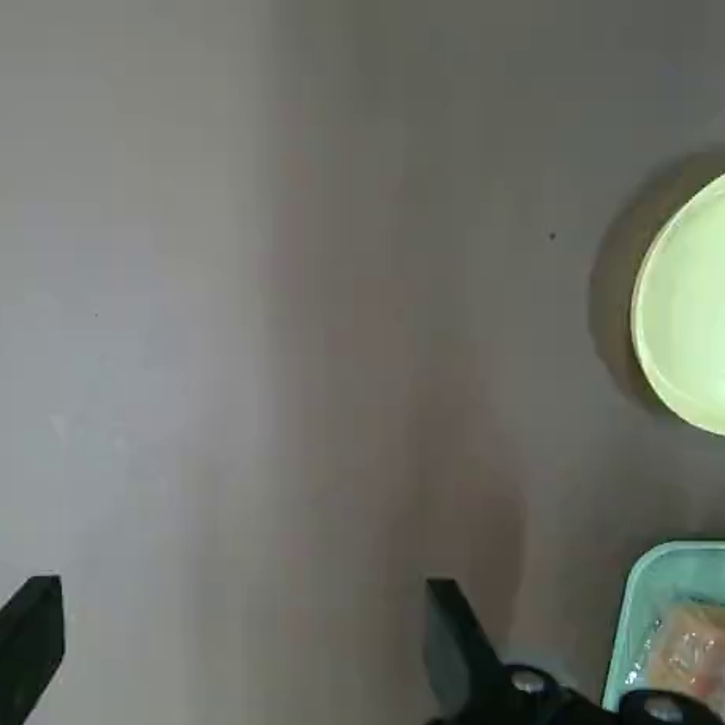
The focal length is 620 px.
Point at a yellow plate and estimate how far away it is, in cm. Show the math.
Position in the image: (708, 299)
Endpoints: (707, 185), (707, 429)
Span in the image = 429 - 185 = 244 px
True span ≈ 16.3 cm
Distance from the camera = focal length * true span / span in the image = 620 * 16.3 / 244 = 41.4 cm
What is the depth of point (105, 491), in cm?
43.1
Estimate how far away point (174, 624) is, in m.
0.458
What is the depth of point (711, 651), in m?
0.438
